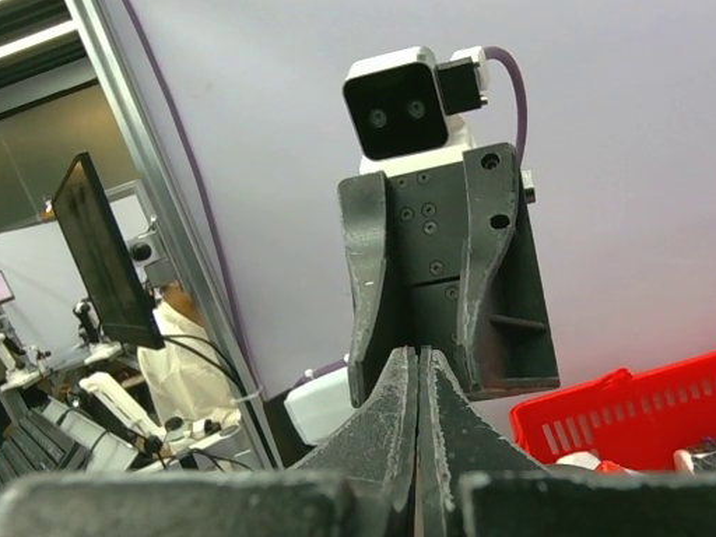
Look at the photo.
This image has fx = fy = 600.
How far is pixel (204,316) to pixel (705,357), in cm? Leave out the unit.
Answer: 62.8
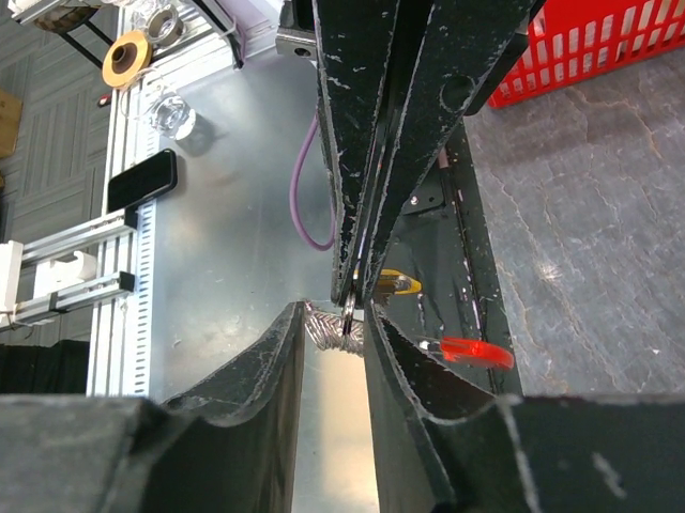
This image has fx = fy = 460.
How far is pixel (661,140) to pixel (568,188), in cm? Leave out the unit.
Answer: 10.1
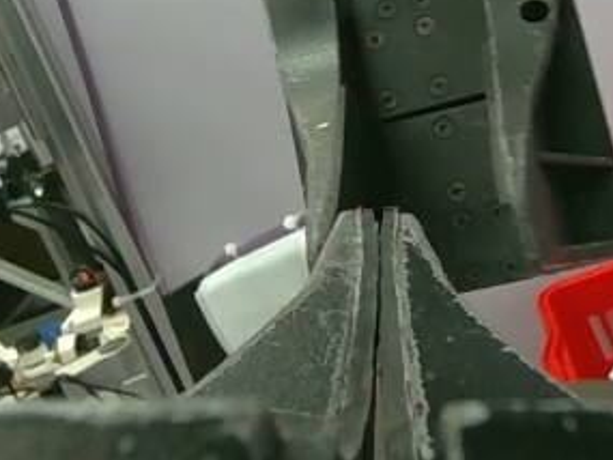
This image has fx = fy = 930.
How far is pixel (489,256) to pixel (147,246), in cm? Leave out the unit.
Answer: 62.6
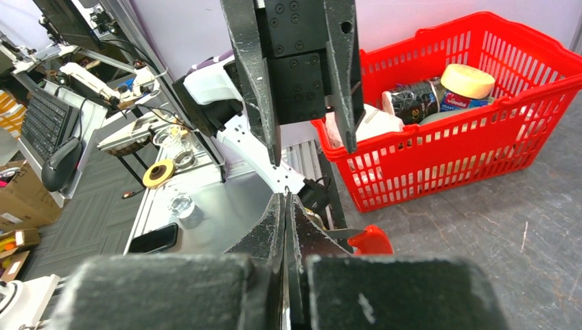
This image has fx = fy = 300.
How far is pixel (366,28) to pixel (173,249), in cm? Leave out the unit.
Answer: 73.6
